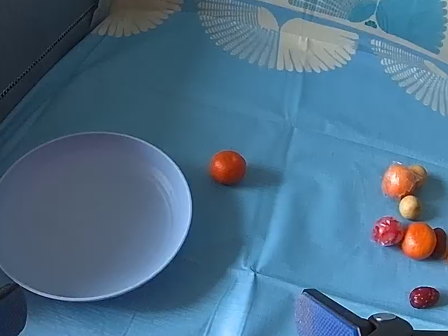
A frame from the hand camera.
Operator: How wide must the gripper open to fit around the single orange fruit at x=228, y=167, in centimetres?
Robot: 3.9 centimetres
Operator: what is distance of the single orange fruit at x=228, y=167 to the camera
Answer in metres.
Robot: 0.423 metres
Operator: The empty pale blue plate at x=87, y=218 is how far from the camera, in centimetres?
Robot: 39.9 centimetres
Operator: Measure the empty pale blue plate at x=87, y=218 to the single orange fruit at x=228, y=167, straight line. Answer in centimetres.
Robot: 15.1 centimetres
